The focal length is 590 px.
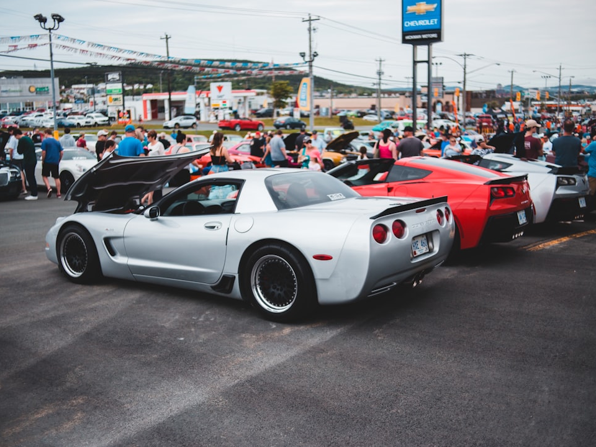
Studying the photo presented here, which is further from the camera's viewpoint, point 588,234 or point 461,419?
point 588,234

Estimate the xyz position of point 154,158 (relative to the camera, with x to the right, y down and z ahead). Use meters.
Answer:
(-1.55, -0.71, 6.32)

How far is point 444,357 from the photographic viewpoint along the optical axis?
4.19 m

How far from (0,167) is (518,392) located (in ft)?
49.6

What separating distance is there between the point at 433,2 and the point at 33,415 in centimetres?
2249

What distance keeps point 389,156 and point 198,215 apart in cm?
796

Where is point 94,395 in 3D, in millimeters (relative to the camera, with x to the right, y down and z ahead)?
(-1297, 1095, 3716)

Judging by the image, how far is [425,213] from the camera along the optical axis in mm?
5300

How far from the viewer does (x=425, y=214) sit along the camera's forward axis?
5.30 metres

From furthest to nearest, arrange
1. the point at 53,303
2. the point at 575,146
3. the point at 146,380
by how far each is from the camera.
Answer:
the point at 575,146 → the point at 53,303 → the point at 146,380

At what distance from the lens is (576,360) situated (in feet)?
13.4

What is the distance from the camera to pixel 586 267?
6.99 metres

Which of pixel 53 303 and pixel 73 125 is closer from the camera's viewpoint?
pixel 53 303

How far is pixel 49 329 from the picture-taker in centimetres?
502

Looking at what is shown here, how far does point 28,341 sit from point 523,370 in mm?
3776

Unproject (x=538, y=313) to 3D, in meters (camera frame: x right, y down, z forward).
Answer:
(2.14, 0.80, 5.22)

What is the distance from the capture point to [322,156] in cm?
2226

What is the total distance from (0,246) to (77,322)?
461cm

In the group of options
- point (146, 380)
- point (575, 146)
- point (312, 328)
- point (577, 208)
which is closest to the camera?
point (146, 380)

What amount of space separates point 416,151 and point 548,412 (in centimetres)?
910

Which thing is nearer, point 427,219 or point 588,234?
point 427,219

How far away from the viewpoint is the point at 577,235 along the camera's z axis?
9.20 metres

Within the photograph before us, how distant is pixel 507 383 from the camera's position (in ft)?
12.2
